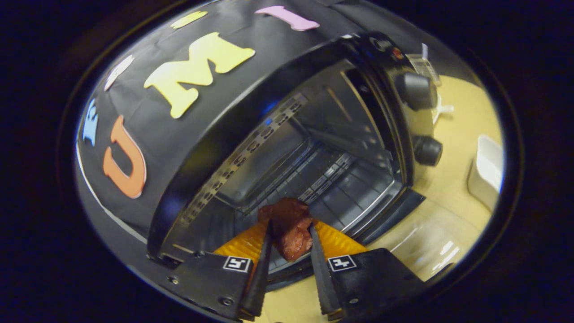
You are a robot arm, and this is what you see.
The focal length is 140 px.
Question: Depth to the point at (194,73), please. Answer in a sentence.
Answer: Judging by eye, the point at (194,73) is 31 cm from the camera.

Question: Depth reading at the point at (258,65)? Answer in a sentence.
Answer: From where the picture was taken, the point at (258,65) is about 37 cm away.

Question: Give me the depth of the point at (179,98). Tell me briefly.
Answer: The scene depth at the point at (179,98) is 32 cm.

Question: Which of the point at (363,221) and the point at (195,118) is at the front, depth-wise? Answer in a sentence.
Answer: Of the point at (363,221) and the point at (195,118), the camera is closer to the point at (363,221).

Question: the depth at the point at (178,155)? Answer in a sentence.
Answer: The distance between the lens and the point at (178,155) is 38 cm.

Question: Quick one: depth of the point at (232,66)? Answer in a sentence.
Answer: The range from the camera to the point at (232,66) is 35 cm.

